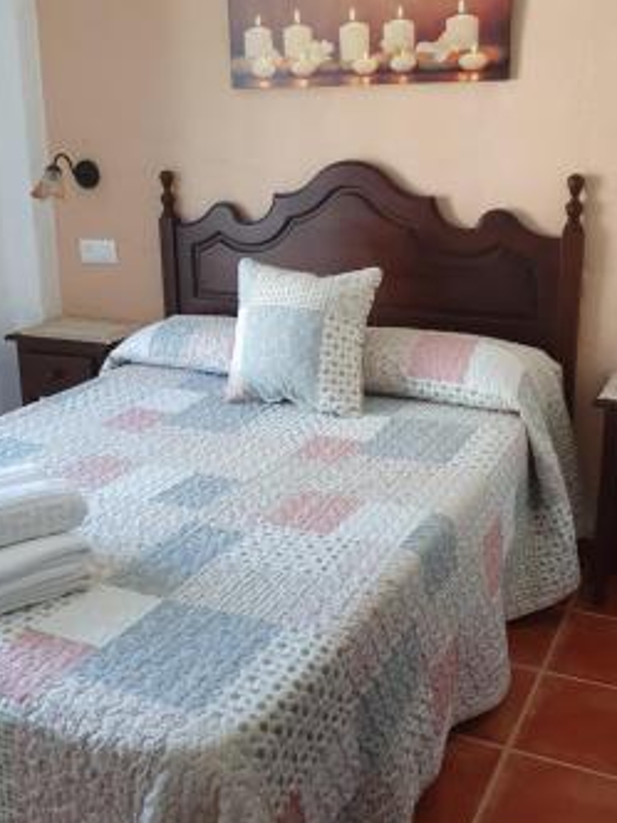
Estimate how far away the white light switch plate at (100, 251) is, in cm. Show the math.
Edge pixels: (79, 251), (117, 251)
Actual size: about 14.6 cm
Size in the image = 117 - 79 = 38 px
Focal length: about 900 px
Depth = focal length * actual size / size in the image = 900 * 14.6 / 38 = 345.8 cm
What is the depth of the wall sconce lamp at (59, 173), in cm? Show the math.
Edge pixels: (31, 189), (101, 176)
Actual size: about 26.1 cm
Size in the image = sqrt((101 - 31)^2 + (189 - 176)^2) = 71 px
Depth = focal length * actual size / size in the image = 900 * 26.1 / 71 = 330.8 cm
